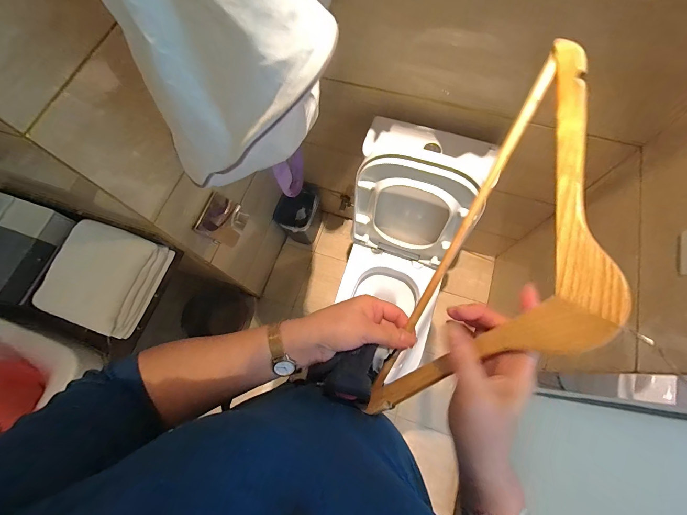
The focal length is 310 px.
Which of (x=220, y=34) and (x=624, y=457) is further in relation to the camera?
(x=624, y=457)

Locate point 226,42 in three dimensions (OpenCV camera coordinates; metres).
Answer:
(-0.091, -0.169, 0.241)

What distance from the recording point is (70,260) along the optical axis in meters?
0.80

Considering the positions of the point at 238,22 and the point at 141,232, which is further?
the point at 141,232

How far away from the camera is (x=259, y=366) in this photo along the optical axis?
337 mm

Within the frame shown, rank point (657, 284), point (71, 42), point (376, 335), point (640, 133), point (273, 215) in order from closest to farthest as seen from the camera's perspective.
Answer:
point (376, 335), point (71, 42), point (657, 284), point (640, 133), point (273, 215)

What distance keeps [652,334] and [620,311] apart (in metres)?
0.53

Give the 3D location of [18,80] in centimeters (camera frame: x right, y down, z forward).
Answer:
(-46.8, -25.5, 44.3)

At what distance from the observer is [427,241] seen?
0.97 metres

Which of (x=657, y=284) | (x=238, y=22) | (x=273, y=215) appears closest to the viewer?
(x=238, y=22)

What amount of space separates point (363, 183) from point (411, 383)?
0.60 m

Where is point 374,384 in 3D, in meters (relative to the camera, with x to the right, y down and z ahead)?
(0.037, 0.150, 0.362)

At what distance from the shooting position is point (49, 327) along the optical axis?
0.81 m

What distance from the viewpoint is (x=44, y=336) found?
81.1cm

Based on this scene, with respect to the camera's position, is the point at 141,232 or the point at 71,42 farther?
the point at 141,232

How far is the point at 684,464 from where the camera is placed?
1.763 ft

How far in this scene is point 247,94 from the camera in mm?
278

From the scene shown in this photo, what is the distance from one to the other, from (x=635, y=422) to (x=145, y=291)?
1178 millimetres

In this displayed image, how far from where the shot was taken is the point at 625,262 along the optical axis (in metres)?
0.67

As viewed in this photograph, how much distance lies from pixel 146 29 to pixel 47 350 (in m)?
0.95

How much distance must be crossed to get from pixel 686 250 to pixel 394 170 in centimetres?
57.8

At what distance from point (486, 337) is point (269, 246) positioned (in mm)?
1261

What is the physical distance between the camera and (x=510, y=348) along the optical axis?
273 millimetres
